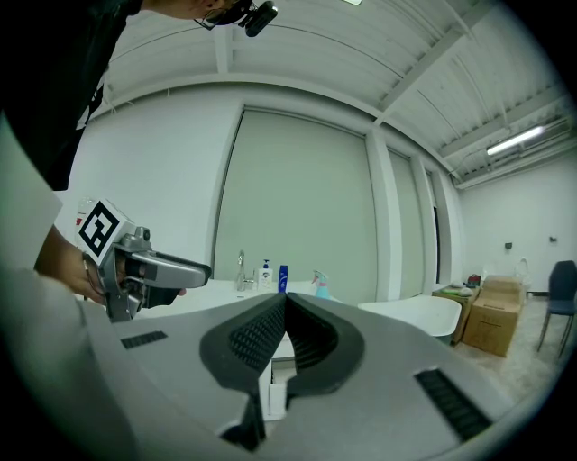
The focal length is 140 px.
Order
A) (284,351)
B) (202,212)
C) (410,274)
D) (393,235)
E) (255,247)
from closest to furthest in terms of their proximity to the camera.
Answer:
(284,351)
(202,212)
(255,247)
(393,235)
(410,274)

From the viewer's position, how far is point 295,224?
3.734 ft

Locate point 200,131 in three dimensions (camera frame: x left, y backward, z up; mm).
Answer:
(794, -941, 861)

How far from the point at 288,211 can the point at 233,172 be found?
0.585 m

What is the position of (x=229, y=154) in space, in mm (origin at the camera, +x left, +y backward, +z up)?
(548, -1101, 674)

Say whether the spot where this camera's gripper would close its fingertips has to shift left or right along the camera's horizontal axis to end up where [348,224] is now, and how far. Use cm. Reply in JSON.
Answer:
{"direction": "right", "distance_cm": 58.2}

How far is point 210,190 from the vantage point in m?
0.889

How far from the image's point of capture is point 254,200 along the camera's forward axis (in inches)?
43.02

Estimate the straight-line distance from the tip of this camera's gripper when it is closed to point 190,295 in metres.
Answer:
0.808

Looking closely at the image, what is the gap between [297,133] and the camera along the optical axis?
51.72 inches

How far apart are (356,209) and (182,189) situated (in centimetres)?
157.0

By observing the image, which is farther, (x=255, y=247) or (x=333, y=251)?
(x=333, y=251)

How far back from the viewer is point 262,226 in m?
1.074

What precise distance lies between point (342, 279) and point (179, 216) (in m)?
1.425

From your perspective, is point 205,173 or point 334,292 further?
point 334,292

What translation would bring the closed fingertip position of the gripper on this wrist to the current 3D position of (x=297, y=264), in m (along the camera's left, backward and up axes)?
(-0.070, -0.981, -0.245)

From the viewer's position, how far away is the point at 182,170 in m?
0.868

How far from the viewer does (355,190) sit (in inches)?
53.38

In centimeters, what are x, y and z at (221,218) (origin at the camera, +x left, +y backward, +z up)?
(53.7, -100.8, 7.5)

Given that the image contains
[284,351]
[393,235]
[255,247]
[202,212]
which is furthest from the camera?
[393,235]

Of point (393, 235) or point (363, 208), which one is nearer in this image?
point (393, 235)

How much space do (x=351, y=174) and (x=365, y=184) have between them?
0.708ft

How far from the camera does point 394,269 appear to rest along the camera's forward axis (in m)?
1.114

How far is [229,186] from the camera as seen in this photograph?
1064mm

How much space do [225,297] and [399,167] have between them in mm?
2602

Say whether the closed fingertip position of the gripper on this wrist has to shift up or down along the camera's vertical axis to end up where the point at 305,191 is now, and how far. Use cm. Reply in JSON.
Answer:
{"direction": "up", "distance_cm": 38.6}

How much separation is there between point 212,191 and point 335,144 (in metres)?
1.416
